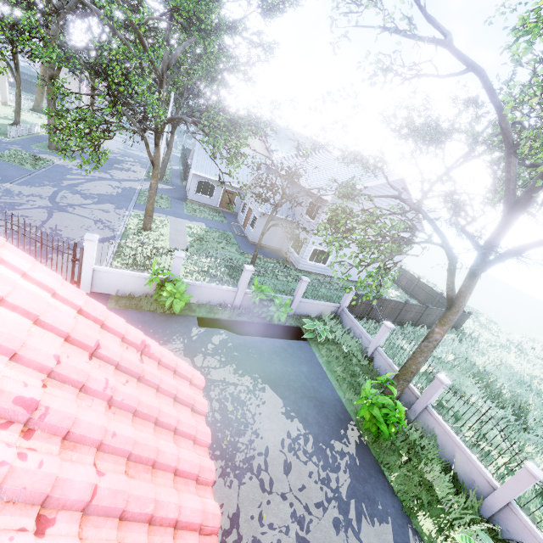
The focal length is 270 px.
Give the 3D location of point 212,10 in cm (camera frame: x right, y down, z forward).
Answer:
(-225, -996, 1037)

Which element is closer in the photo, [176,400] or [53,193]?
[176,400]

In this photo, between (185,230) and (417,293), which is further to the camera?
(417,293)

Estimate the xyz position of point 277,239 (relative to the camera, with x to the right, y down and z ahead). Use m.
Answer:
(0.49, -2.82, 24.03)

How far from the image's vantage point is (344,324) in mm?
16141

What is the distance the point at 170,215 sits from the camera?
75.1 feet

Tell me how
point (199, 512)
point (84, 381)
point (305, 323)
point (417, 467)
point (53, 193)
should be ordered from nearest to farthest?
point (84, 381)
point (199, 512)
point (417, 467)
point (305, 323)
point (53, 193)

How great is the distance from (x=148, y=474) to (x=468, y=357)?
22.5 meters

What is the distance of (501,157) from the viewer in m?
10.6

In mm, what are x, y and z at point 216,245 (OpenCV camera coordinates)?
(-4085, -1932, 20266)

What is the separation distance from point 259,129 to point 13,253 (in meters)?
8.98

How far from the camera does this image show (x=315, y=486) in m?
7.82

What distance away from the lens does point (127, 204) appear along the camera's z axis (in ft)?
72.2

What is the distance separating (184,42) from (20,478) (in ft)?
58.1

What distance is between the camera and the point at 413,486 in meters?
8.87

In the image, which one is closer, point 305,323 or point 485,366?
point 305,323

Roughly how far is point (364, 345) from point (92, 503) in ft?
45.3

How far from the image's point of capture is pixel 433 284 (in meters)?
36.5

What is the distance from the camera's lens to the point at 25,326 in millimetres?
3014

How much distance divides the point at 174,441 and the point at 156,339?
725 cm

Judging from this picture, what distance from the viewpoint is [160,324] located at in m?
11.3

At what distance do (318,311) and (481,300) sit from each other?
35358 millimetres

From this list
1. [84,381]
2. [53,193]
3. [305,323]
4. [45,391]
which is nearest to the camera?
[45,391]
